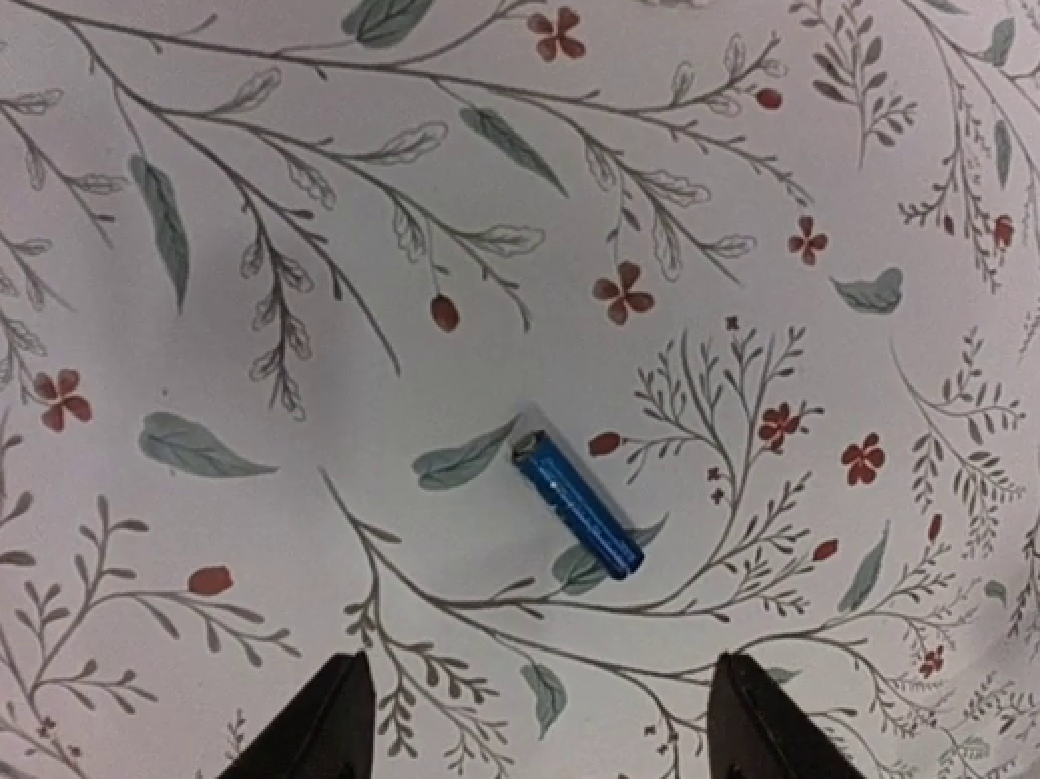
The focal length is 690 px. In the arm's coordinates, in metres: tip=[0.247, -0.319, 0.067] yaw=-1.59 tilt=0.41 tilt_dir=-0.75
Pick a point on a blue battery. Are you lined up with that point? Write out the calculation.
Blue battery: pixel (575, 500)
Going straight down, the gripper lands at: (462, 527)
Error right in the picture ≈ 0.025 m
Error up in the picture ≈ 0.007 m
Picture right, in the arm's axes = (cos(yaw), sin(yaw)) = (cos(-1.59), sin(-1.59)) = (-0.019, -1.000)
Picture up, in the arm's axes = (-sin(yaw), cos(yaw)) = (1.000, -0.019)
Move = error right × picture right + error up × picture up = 0.025 × (-0.019, -1.000) + 0.007 × (1.000, -0.019) = (0.007, -0.025) m
New position = tip + move = (0.247, -0.319) + (0.007, -0.025) = (0.254, -0.344) m
Distance to move = √(0.007² + (-0.025)²) = 0.026 m
Lined up (within 0.02 m)? 0.026 ≥ 0.02, so no
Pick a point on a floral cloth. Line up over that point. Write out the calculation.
Floral cloth: pixel (308, 169)
Going straight down, the gripper lands at: (462, 527)
Error right in the picture ≈ -0.033 m
Error up in the picture ≈ 0.082 m
Picture right, in the arm's axes = (cos(yaw), sin(yaw)) = (cos(-1.59), sin(-1.59)) = (-0.019, -1.000)
Picture up, in the arm's axes = (-sin(yaw), cos(yaw)) = (1.000, -0.019)
Move = error right × picture right + error up × picture up = -0.033 × (-0.019, -1.000) + 0.082 × (1.000, -0.019) = (0.083, 0.031) m
New position = tip + move = (0.247, -0.319) + (0.083, 0.031) = (0.330, -0.288) m
Distance to move = √(0.083² + 0.031²) = 0.089 m
Lined up before moving (within 0.02 m)? 0.089 ≥ 0.02, so no
